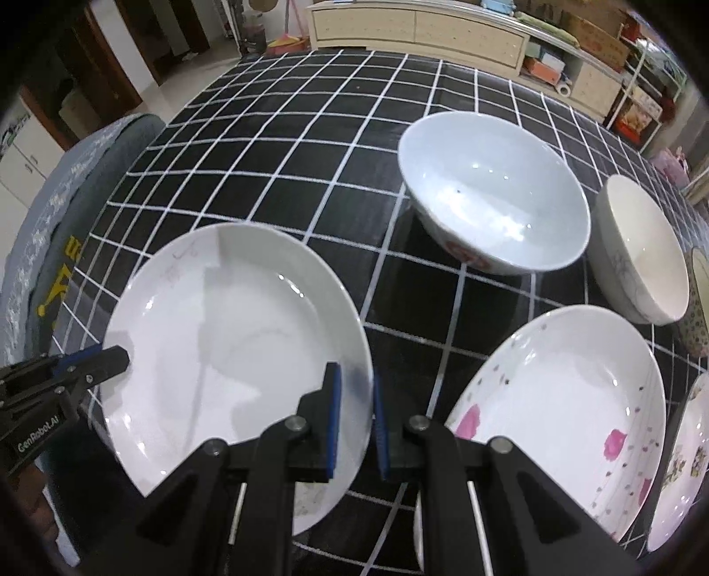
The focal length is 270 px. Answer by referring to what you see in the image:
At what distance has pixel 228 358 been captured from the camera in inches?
5.01

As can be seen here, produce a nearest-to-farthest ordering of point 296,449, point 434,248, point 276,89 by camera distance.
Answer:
point 296,449
point 434,248
point 276,89

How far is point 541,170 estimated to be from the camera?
117 mm

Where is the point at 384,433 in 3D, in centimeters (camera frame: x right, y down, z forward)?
(0.9, 4.1, 7.6)

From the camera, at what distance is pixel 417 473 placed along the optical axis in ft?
0.21

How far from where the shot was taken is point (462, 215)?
141 millimetres

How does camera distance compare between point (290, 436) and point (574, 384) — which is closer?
point (290, 436)

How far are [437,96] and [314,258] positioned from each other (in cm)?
21.2

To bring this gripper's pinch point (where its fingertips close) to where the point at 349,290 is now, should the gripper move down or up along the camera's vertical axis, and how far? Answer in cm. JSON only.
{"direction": "up", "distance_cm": 4.1}

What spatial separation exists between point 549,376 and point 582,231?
0.242 ft

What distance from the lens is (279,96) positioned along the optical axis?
21.0 centimetres

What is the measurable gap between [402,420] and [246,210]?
153 millimetres

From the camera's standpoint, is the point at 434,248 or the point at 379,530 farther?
the point at 434,248

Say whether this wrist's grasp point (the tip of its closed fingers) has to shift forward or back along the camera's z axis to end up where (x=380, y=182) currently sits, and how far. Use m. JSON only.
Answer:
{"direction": "forward", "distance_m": 0.031}

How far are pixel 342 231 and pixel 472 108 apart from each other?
0.614ft

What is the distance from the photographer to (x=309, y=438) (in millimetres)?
72

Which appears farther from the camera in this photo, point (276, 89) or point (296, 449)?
point (276, 89)

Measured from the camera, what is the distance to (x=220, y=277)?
13.8 centimetres

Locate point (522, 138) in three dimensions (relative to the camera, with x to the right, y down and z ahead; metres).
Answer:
(0.098, -0.094, 0.116)

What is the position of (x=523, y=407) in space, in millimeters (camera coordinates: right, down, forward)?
(81, 52, 106)

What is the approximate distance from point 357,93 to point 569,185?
200mm

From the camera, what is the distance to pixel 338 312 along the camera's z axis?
119 millimetres

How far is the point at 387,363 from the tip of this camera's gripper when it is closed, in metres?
0.02

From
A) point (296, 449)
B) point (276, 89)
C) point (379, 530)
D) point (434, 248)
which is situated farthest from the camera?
point (276, 89)

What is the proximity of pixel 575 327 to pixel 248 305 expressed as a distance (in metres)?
0.17

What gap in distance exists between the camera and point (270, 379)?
0.12 metres

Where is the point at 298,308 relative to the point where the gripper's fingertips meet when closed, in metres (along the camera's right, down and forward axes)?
(-0.029, -0.032, 0.003)
